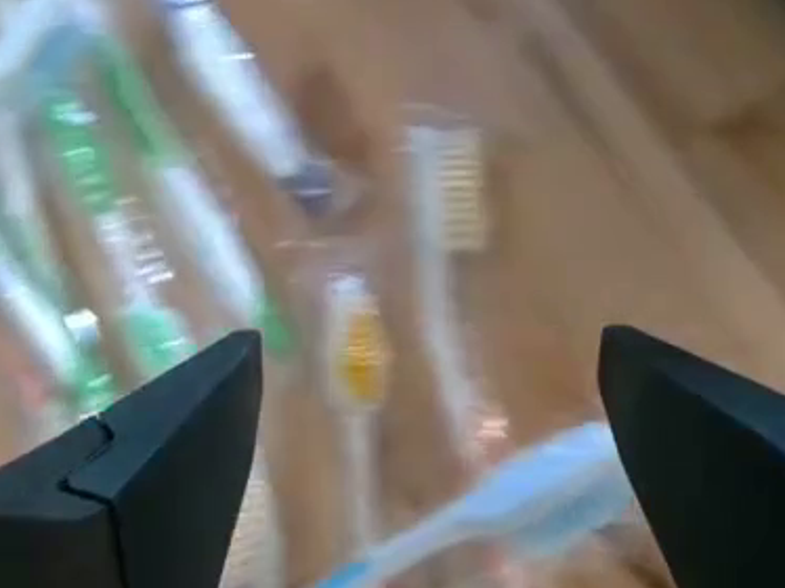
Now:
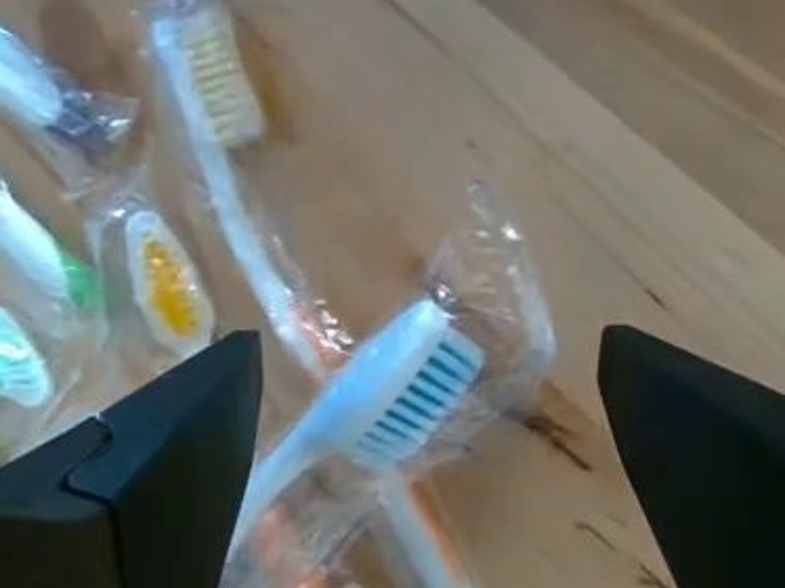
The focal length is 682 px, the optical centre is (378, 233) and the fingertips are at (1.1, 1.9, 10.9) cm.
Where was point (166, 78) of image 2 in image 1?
[410, 177]
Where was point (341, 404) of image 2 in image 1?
[494, 495]
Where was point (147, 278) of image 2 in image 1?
[342, 340]
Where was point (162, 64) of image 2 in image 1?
[410, 164]
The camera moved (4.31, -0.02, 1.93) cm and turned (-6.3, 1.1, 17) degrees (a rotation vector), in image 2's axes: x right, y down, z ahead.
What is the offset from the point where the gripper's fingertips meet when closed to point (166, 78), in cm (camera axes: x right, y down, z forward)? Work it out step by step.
In image 1: (410, 177)
Lens distortion: small
Without the rotation = (410, 177) rotated by (6.3, -1.1, -17) degrees = (368, 97)
Parallax in x = 368 - 166 = 202 px
Pixels from centre = 368 - 378 = -10 px
Depth = (focal length × move right - pixels from centre × move ahead) / parallax = (682 × 4.31 - (-10) × 1.93) / 202 = (2939.42 - (-19.3)) / 202 = 2958.72 / 202 = 14.6 cm
Right of the camera = (x - centre x) × depth / focal length = (166 - 378) × 14.6 / 682 = -4.5 cm
Down from the camera = (y - centre y) × depth / focal length = (78 - 233) × 14.6 / 682 = -3.3 cm
Offset = (right, down, depth) - fingertips = (-4.5, -3.3, 14.6) - (1.1, 1.9, 10.9) = (-5.6, -5.2, 3.7) cm
Would closing now pinch that exact spot? no
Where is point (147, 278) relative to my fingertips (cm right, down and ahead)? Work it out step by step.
In image 1: (342, 340)
Lens distortion: small
Without the rotation = (342, 340) rotated by (6.3, -1.1, -17) degrees = (351, 273)
Parallax in x = 351 - 147 = 204 px
Pixels from centre = 351 - 378 = -27 px
Depth = (focal length × move right - pixels from centre × move ahead) / parallax = (682 × 4.31 - (-27) × 1.93) / 204 = (2939.42 - (-52.11)) / 204 = 2991.53 / 204 = 14.7 cm
Right of the camera = (x - centre x) × depth / focal length = (147 - 378) × 14.7 / 682 = -5.0 cm
Down from the camera = (y - centre y) × depth / focal length = (278 - 233) × 14.7 / 682 = 1.0 cm
Offset = (right, down, depth) - fingertips = (-5.0, 1.0, 14.7) - (1.1, 1.9, 10.9) = (-6.1, -0.9, 3.8) cm
Would closing now pinch that exact spot? no
